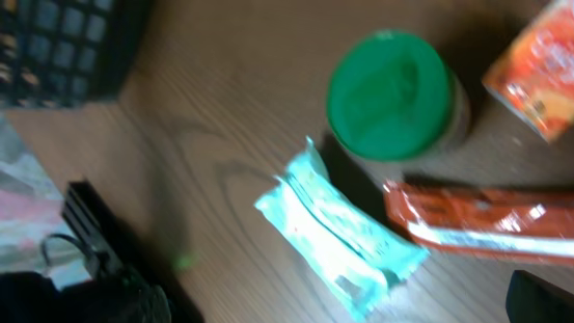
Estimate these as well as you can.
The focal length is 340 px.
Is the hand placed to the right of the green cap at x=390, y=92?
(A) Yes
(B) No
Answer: B
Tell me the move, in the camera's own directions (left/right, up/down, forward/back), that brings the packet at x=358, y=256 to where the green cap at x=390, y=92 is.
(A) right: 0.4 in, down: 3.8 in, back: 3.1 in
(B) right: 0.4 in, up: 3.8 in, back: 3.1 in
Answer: B
